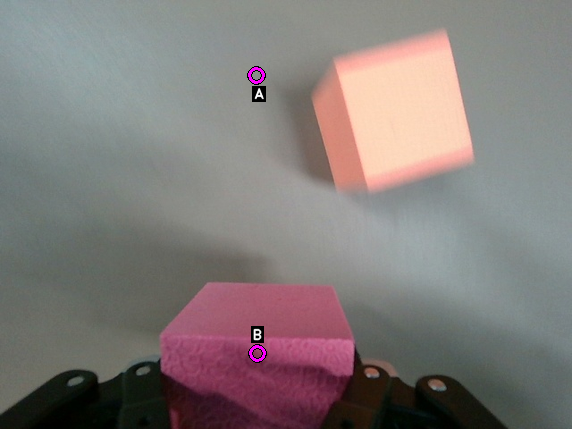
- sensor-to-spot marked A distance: 22 cm
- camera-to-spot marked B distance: 12 cm
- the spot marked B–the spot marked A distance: 17 cm
